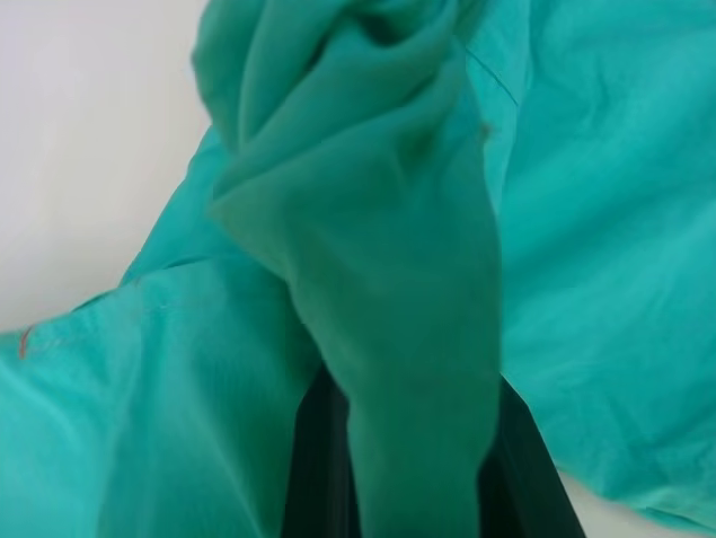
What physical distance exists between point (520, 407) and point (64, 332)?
0.357ft

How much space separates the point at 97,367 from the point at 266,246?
0.227ft

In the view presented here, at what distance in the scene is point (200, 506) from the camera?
0.286ft

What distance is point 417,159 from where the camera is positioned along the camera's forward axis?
0.231 feet

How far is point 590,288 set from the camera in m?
0.132

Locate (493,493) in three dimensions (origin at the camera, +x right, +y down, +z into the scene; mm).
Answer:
(19, 31, 60)

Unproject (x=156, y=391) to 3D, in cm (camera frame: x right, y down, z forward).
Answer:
(-4.4, 2.7, 9.6)

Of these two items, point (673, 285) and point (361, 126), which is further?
point (673, 285)

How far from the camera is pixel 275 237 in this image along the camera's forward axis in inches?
2.63

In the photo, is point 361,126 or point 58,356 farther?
point 58,356

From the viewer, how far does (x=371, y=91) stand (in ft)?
0.233

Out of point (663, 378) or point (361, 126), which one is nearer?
point (361, 126)

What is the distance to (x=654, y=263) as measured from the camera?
0.125 m

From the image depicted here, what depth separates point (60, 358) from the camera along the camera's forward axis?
0.113 m

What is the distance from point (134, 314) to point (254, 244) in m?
0.046

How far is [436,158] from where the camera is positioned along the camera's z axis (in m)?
0.072

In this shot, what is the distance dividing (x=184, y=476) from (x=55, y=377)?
0.051 m

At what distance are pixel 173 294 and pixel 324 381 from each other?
43 mm

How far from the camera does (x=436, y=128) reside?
0.244 feet

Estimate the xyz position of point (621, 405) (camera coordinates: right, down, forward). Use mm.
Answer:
(84, 43, 140)

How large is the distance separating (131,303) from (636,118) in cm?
14.2
